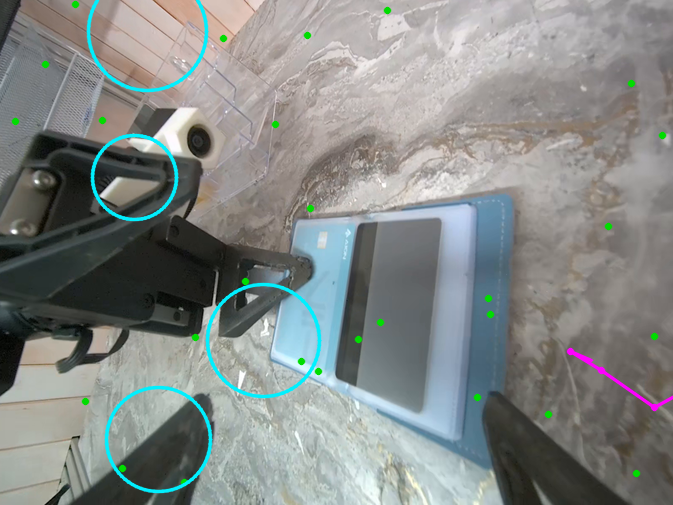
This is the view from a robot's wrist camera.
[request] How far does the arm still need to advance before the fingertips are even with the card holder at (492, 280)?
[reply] Approx. 1.5 in
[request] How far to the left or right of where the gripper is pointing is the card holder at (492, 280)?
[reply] Right: 2.5 in
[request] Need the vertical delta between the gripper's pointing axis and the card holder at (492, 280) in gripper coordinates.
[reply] Up: 0.9 in
